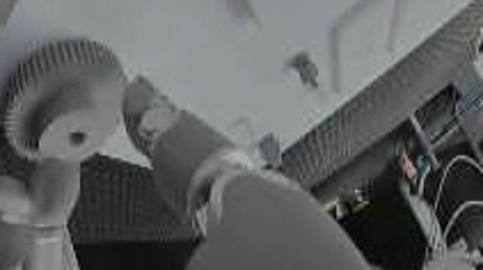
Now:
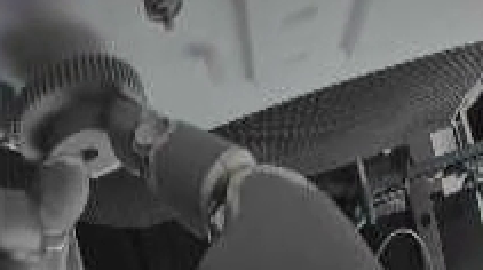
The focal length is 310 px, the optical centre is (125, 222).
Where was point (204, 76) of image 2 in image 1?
[312, 99]
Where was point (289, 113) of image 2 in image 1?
[357, 101]
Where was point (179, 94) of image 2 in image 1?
[297, 115]
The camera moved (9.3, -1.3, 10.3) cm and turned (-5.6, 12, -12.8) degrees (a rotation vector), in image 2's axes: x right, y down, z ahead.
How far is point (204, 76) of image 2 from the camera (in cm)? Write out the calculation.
Same point in image 1: (312, 99)
Lens distortion: too large to triangulate
Estimated depth ≈ 17.6 cm
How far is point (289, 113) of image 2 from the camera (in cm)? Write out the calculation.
Same point in image 1: (357, 101)
Lens distortion: too large to triangulate
Estimated depth ≈ 25.8 cm
